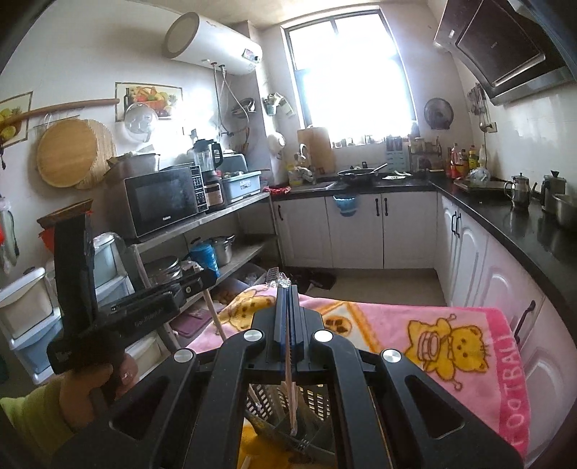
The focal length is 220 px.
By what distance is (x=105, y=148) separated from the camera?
0.833 m

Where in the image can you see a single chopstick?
(291,389)

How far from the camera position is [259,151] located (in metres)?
1.910

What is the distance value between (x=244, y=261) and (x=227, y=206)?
366mm

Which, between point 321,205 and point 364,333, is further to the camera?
point 321,205

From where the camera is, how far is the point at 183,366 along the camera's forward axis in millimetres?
59

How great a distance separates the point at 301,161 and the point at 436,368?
68.79 inches

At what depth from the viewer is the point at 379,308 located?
1.730 ft

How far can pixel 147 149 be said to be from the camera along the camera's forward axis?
2.672 ft

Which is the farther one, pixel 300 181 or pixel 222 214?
pixel 300 181

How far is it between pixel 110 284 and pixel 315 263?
4.850 feet

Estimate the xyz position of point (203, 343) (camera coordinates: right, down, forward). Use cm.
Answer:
(-21.7, 27.9, 50.5)

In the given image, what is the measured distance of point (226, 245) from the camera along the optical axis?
4.427 ft

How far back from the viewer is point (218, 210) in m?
1.240

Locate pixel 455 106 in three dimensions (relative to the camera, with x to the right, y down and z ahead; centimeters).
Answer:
(149.0, -114.9, 125.5)

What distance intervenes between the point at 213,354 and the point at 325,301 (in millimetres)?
572

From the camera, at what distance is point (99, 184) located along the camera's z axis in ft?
2.756

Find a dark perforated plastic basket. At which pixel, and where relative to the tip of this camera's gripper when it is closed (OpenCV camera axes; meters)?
(317,404), offset (0.041, 0.190, 0.107)
